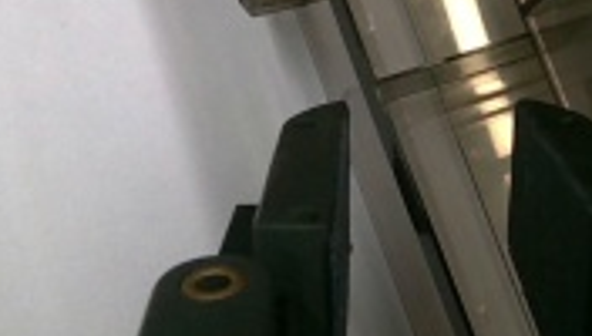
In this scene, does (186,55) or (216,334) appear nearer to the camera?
(216,334)

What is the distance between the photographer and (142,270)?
0.133m

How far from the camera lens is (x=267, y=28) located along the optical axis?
0.142 m

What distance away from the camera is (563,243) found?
7.5 centimetres

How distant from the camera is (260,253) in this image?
71 mm

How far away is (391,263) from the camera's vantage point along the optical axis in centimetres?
13.4

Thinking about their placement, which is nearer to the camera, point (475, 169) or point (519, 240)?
point (519, 240)

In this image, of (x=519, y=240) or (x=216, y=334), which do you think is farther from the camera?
(x=519, y=240)

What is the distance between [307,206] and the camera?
0.241 feet

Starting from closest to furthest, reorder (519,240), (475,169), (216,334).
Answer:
1. (216,334)
2. (519,240)
3. (475,169)

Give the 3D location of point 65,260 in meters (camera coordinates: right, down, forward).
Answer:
(-0.039, 0.016, 0.133)

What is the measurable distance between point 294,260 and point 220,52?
0.257ft

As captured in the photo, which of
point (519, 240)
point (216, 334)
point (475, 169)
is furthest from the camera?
point (475, 169)

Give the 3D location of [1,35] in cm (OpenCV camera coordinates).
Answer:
(-5.3, -2.5, 13.8)

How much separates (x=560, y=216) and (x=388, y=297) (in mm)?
63

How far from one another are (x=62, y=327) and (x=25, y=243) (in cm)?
1.6

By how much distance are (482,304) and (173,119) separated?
6.6cm

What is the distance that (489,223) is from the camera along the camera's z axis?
0.440ft

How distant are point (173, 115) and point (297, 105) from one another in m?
0.023

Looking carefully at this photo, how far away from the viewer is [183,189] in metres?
0.136

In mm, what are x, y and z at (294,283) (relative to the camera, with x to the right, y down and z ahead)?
(0, 11, 70)

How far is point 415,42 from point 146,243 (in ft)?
0.205

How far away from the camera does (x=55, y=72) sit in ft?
0.450
